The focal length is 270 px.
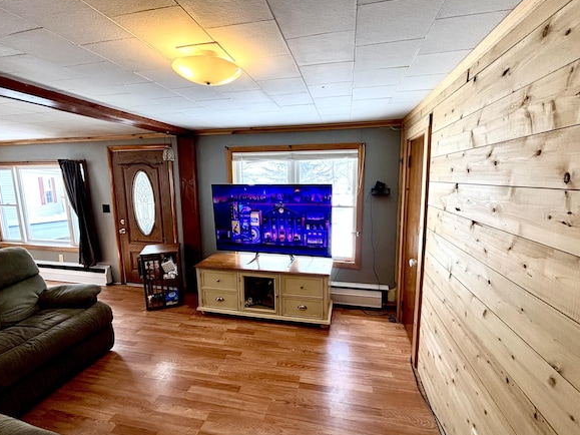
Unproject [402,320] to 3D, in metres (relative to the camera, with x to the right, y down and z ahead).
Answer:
(1.31, 1.20, 3.10)

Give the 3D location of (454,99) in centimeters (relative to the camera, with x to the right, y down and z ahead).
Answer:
(102, -73, 163)

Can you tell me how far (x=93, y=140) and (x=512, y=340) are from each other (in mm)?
5134

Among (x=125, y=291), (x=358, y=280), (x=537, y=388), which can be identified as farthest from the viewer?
(x=125, y=291)

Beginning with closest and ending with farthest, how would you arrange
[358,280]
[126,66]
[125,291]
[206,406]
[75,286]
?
1. [126,66]
2. [206,406]
3. [75,286]
4. [358,280]
5. [125,291]

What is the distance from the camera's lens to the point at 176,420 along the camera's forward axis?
186cm

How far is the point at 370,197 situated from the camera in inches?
130

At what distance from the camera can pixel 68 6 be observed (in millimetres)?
1018

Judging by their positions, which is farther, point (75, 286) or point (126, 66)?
point (75, 286)

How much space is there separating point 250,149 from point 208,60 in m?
2.26

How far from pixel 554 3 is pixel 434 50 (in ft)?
1.98

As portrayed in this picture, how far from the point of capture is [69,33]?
1.21 meters

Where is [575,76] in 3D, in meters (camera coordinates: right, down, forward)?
(0.80, -0.39, 0.74)

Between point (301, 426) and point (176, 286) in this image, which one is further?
point (176, 286)

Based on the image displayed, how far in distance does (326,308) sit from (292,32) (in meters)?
2.57

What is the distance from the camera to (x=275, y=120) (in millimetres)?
3059

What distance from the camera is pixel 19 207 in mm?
4656

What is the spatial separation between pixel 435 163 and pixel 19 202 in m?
6.35

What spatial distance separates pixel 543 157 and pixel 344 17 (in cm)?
91

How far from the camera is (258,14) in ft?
3.54

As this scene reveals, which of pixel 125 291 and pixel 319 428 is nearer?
pixel 319 428

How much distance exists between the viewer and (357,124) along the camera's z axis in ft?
10.5

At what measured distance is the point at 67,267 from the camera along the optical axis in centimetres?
449
